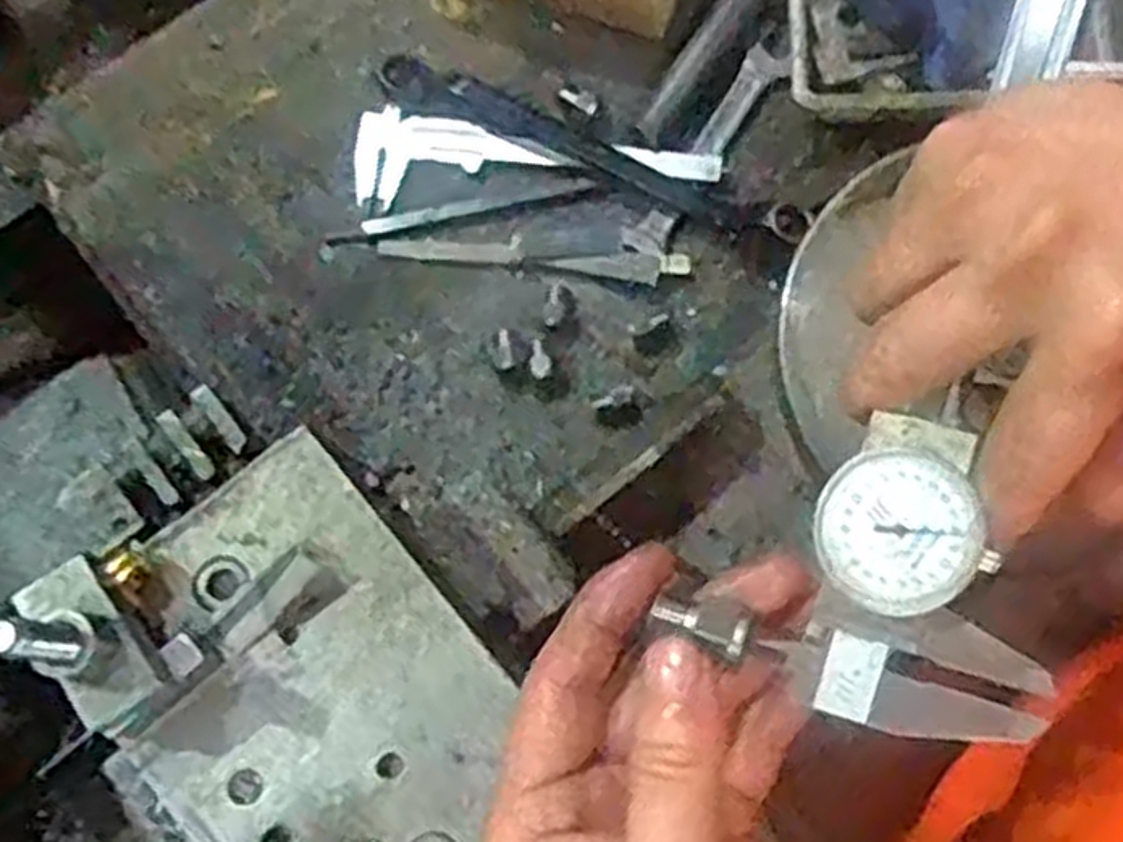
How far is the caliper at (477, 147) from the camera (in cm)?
64.7
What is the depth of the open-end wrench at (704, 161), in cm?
65.3
